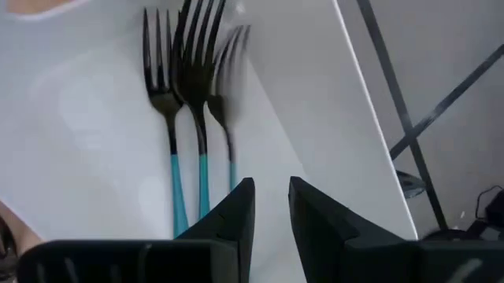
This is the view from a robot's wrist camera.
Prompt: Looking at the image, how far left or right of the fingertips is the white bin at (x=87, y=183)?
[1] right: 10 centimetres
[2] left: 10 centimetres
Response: [2] left: 10 centimetres

